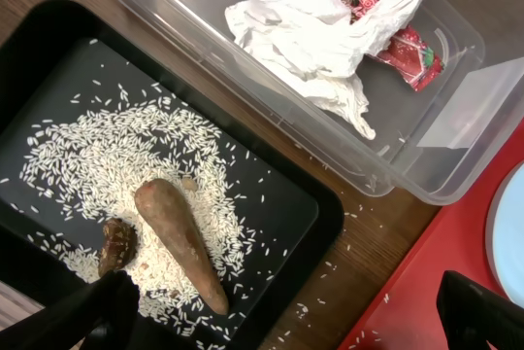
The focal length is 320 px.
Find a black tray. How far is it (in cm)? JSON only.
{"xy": [42, 69], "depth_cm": 24.5}
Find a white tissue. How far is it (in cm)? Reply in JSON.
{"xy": [297, 34], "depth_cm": 25.2}
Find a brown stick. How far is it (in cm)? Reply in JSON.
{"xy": [163, 208], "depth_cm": 23.2}
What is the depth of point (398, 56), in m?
0.274
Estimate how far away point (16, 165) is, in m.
0.247
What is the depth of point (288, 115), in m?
0.270
